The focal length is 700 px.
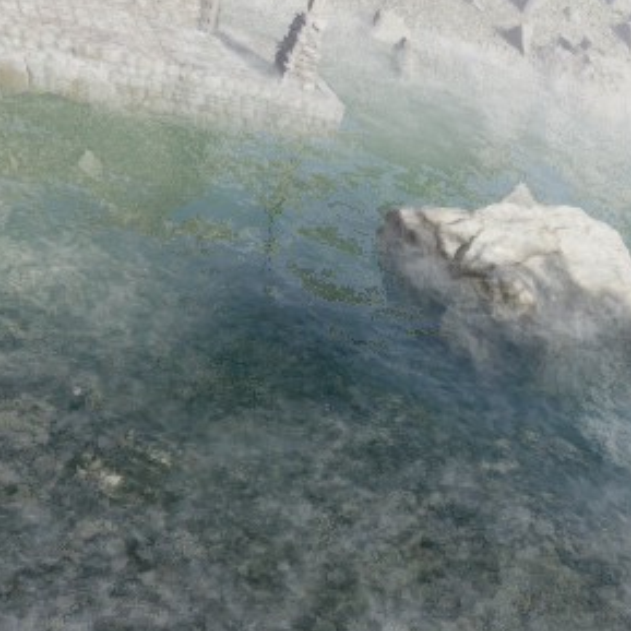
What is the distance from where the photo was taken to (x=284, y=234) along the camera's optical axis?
1343 centimetres

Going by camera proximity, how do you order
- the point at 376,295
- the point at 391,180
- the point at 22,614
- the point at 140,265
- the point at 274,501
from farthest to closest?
1. the point at 391,180
2. the point at 376,295
3. the point at 140,265
4. the point at 274,501
5. the point at 22,614

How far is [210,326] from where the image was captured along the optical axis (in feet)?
35.1

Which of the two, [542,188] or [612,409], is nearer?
[612,409]

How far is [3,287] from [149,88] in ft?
21.6

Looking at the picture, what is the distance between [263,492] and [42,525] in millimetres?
2329

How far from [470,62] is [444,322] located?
590 inches

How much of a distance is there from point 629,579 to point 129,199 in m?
10.0

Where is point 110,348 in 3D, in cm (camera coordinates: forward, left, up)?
(956, 261, -48)

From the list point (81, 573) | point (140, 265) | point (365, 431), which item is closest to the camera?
point (81, 573)

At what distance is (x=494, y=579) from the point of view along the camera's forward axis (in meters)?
7.99

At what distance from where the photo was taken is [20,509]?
7351 millimetres

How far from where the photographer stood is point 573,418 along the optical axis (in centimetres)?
1142

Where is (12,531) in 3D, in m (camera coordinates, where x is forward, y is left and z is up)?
(7.12, 2.91, -2.15)

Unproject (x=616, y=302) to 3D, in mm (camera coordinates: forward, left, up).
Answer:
(12659, -5738, 225)

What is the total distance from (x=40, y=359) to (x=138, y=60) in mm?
7799

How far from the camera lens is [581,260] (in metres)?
13.2

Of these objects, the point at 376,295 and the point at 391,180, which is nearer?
the point at 376,295

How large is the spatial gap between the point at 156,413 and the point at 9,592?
284 centimetres

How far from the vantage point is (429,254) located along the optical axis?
1210cm

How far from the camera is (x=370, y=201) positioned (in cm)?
1547

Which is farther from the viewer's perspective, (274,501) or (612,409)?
(612,409)

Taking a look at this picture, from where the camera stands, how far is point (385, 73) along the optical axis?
2104cm
